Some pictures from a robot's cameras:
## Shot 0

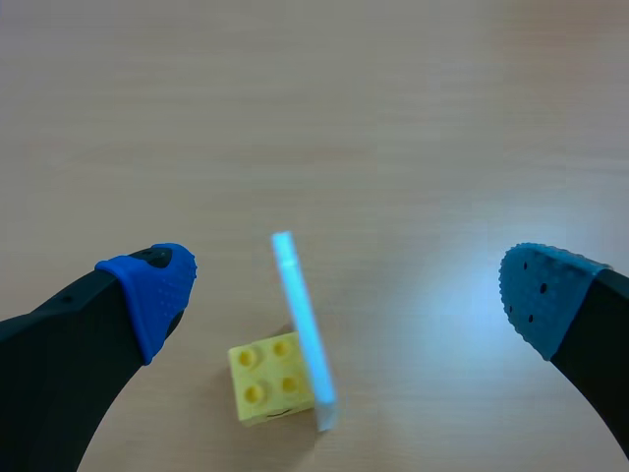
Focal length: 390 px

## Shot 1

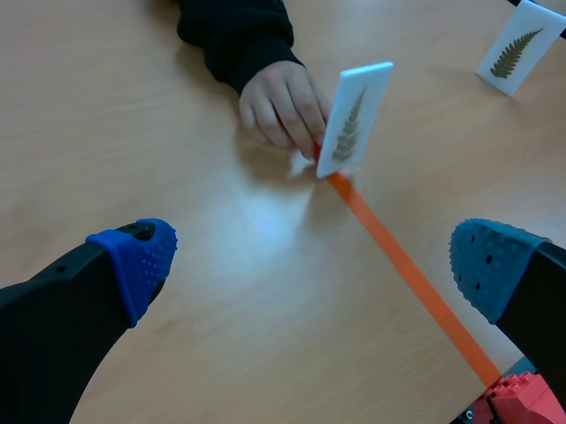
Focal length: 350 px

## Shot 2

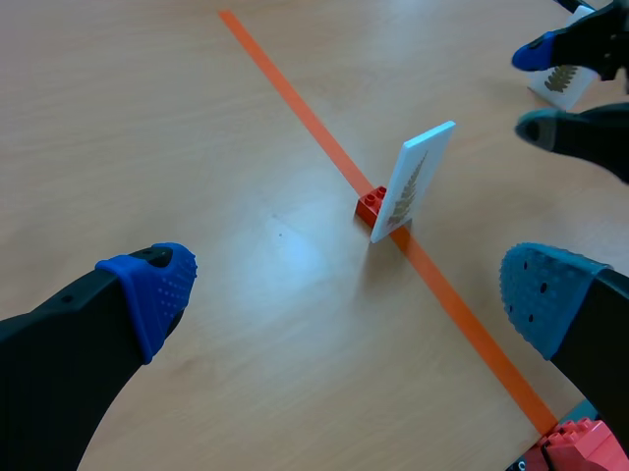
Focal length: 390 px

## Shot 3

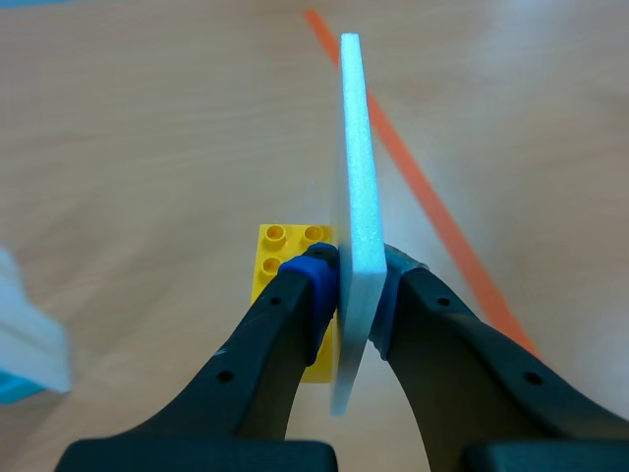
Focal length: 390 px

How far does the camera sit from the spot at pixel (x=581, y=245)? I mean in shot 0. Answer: The camera sees the spot at pixel (x=581, y=245) at a depth of 23.4cm.
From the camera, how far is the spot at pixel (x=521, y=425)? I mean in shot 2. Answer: The z-distance from the camera to the spot at pixel (x=521, y=425) is 28.4cm.
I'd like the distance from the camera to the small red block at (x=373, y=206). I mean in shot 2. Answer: The small red block at (x=373, y=206) sits 34.8cm from the camera.
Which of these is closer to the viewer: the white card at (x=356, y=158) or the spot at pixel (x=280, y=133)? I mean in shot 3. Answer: Checking the white card at (x=356, y=158) against the spot at pixel (x=280, y=133), the one with less depth is the white card at (x=356, y=158).
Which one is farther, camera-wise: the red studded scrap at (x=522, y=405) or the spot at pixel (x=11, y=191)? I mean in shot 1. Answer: Comparing the spot at pixel (x=11, y=191) and the red studded scrap at (x=522, y=405), the more distant object is the spot at pixel (x=11, y=191).
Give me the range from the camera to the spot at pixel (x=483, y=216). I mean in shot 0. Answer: Looking through the camera, the spot at pixel (x=483, y=216) is about 24.6cm away.
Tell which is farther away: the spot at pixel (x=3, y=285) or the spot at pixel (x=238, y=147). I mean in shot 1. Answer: Of the spot at pixel (x=3, y=285) and the spot at pixel (x=238, y=147), the one with the larger depth is the spot at pixel (x=238, y=147).
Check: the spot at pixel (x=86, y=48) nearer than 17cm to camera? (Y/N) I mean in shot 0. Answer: N.
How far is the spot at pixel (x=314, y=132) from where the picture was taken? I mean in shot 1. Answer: Along the camera's viewing axis, the spot at pixel (x=314, y=132) is 33.6cm out.
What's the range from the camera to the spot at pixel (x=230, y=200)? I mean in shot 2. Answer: The spot at pixel (x=230, y=200) has a depth from the camera of 34.8cm.
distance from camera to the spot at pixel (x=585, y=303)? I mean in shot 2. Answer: Relative to the camera, the spot at pixel (x=585, y=303) sits at a depth of 8.8cm.
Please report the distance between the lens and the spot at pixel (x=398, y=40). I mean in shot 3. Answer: The range from the camera to the spot at pixel (x=398, y=40) is 45.8cm.
